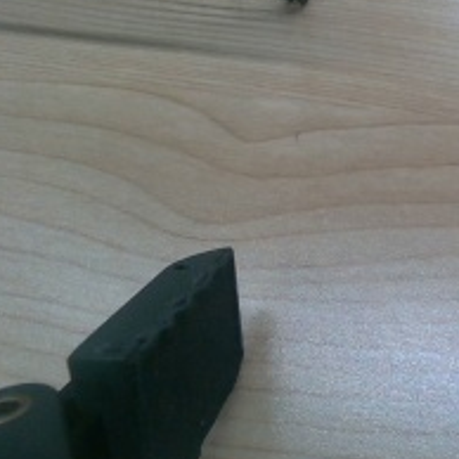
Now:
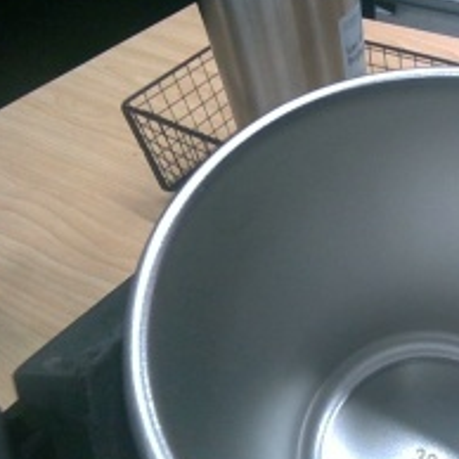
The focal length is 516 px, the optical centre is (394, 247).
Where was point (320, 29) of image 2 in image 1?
out of view
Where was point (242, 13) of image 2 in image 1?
out of view
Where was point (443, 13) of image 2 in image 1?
out of view
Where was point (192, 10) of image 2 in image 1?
out of view
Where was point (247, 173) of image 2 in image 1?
out of view
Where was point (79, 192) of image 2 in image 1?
out of view
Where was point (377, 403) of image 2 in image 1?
out of view
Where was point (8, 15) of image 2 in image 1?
out of view
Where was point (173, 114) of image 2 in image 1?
out of view
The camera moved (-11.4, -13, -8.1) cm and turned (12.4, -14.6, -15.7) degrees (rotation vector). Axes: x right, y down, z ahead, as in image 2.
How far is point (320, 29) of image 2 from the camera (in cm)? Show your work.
In image 1: out of view, so can't triangulate
Depth by eye ≈ 26.3 cm
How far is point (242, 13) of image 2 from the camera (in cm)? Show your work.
In image 1: out of view, so can't triangulate
Depth by eye ≈ 25.0 cm
